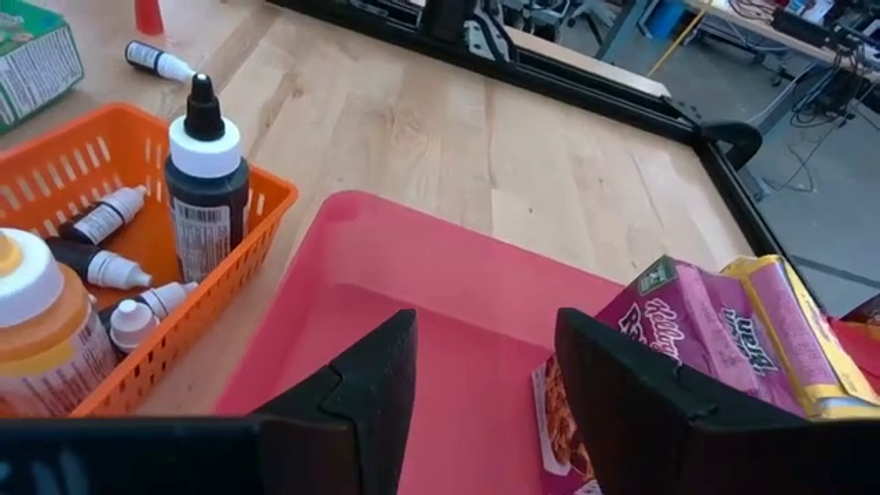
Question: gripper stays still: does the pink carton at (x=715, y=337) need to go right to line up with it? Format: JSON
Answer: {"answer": false}

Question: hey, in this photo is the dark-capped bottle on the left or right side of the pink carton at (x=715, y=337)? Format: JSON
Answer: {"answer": "left"}

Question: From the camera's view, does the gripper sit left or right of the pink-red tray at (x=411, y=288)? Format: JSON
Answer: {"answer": "right"}

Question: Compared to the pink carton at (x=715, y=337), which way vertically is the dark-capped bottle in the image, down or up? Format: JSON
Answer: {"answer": "up"}

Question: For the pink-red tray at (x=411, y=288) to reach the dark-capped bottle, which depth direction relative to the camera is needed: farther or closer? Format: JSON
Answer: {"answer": "closer"}

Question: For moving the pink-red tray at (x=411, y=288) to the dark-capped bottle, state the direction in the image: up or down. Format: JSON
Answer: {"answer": "up"}

